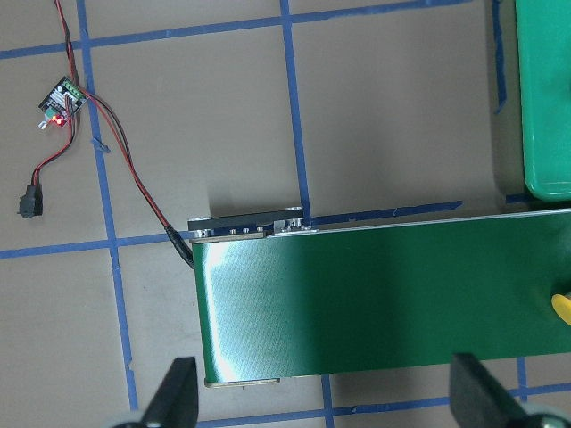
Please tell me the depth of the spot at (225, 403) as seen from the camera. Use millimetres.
514
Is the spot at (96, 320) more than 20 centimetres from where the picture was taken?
Yes.
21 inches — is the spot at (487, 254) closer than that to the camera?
Yes.
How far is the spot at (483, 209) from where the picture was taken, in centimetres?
49.6
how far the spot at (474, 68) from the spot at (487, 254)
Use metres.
0.223
